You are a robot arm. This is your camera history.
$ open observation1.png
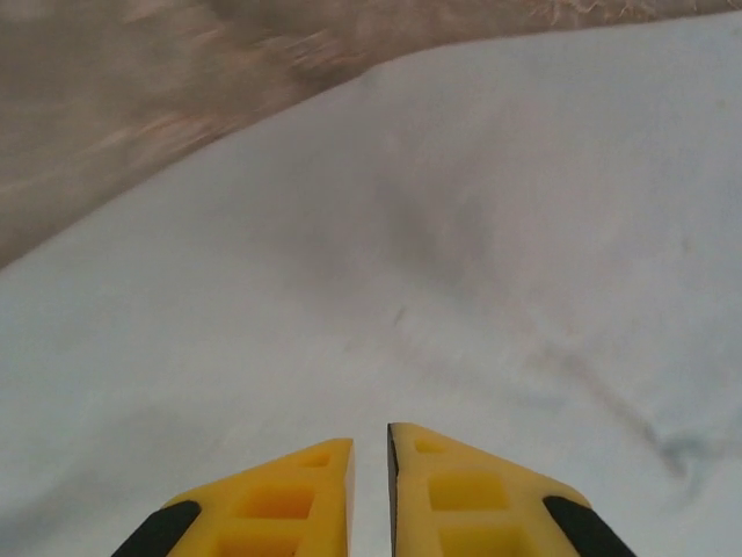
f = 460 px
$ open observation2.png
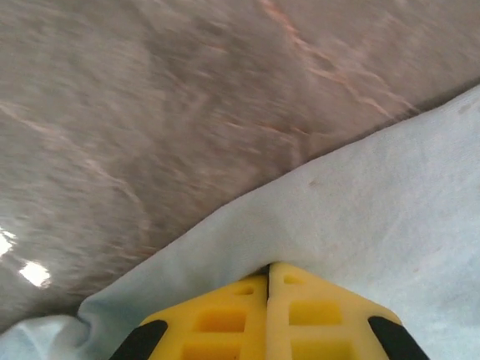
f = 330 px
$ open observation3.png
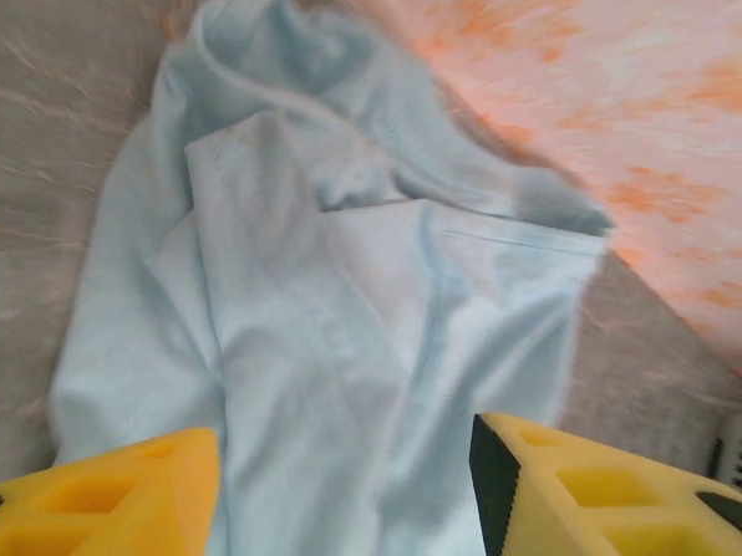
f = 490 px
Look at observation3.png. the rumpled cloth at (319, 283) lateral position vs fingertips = Left: 0.8 cm.
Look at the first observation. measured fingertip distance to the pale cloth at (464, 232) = 7.0 cm.
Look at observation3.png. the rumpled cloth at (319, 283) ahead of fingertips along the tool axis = 7.5 cm.
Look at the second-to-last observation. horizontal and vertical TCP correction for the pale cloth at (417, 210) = Right: 4.2 cm, up: 1.9 cm.
